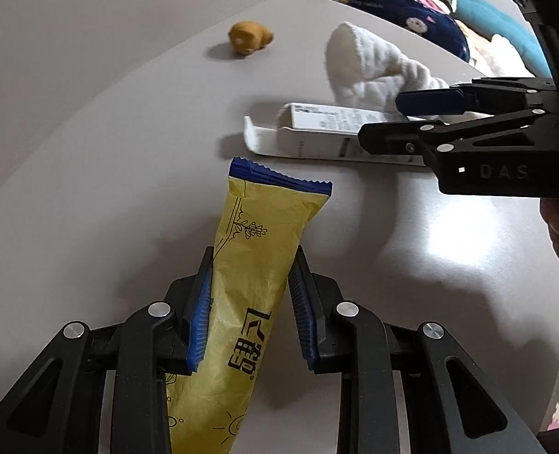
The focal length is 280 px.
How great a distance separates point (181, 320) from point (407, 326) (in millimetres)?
133

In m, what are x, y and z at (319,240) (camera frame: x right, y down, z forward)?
(0.024, 0.008, 0.170)

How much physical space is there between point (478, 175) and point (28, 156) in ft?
0.987

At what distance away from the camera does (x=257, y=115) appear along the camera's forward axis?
0.683 feet

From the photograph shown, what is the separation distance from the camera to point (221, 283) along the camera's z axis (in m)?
0.100

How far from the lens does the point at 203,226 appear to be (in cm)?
16.5

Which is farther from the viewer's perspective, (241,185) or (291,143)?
(291,143)

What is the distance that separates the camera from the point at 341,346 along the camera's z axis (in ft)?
0.240

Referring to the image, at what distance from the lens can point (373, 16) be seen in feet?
1.107

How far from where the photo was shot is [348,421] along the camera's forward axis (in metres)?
0.050

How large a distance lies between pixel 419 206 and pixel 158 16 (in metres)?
0.289

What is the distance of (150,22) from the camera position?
0.199 m

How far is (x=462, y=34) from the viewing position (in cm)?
43.2

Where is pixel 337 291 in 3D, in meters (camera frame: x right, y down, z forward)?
(0.020, 0.022, 0.094)

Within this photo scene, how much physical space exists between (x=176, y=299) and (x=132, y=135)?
159 millimetres

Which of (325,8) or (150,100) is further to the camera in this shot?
(325,8)

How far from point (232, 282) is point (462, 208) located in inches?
7.48

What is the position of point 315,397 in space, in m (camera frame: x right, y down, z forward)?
(0.021, 0.091, 0.131)

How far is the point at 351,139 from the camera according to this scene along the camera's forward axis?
17.8 centimetres

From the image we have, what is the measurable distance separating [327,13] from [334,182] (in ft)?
1.002

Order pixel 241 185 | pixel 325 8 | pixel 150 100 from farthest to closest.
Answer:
pixel 325 8, pixel 150 100, pixel 241 185

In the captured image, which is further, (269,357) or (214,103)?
(214,103)

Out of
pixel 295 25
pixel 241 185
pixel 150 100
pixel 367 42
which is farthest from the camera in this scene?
pixel 295 25
